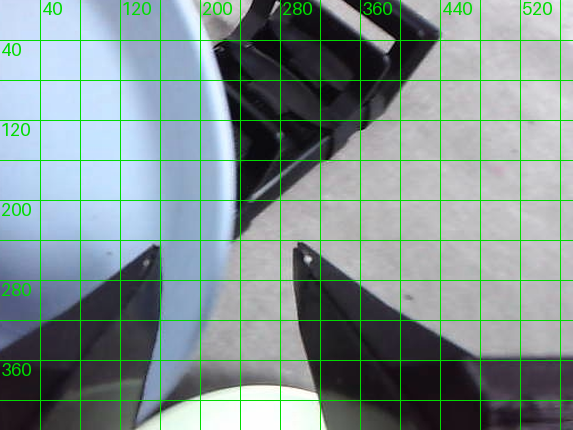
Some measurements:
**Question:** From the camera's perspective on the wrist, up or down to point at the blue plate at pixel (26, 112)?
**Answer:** Up.

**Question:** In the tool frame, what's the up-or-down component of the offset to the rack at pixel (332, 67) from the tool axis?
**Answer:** Up: 0.004 meters.

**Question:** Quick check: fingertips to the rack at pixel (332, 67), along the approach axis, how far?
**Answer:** 0.253 meters.

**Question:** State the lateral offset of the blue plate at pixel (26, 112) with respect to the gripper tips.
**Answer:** Left: 0.075 meters.

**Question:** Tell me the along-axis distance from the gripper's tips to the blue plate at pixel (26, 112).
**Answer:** 0.072 meters.

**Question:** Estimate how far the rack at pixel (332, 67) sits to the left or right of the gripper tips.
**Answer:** Right: 0.075 meters.

